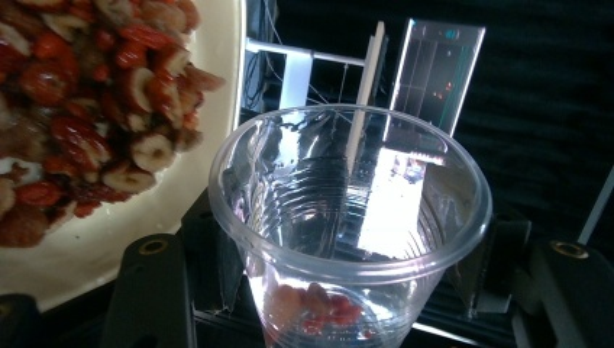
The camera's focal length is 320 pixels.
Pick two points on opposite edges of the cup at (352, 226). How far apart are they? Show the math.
True span: about 5.6 cm
Opposite edges: (222, 226), (485, 226)
Span in the image = 485 - 222 = 263 px
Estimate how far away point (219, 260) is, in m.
0.074
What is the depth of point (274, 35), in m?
1.919
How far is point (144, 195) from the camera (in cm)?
15.7
